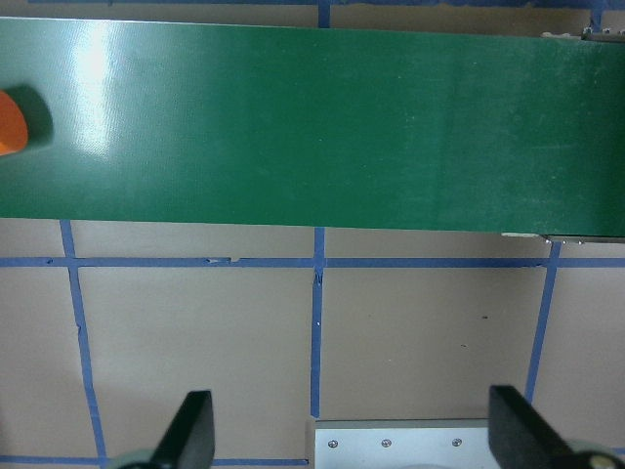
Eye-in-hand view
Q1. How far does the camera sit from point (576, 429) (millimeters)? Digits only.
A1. 522

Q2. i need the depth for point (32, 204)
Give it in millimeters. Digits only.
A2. 358

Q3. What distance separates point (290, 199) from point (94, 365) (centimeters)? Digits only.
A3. 30.2

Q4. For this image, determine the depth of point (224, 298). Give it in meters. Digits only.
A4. 0.464

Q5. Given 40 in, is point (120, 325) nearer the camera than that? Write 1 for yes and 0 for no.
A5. 1

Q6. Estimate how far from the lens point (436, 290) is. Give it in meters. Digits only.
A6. 0.465

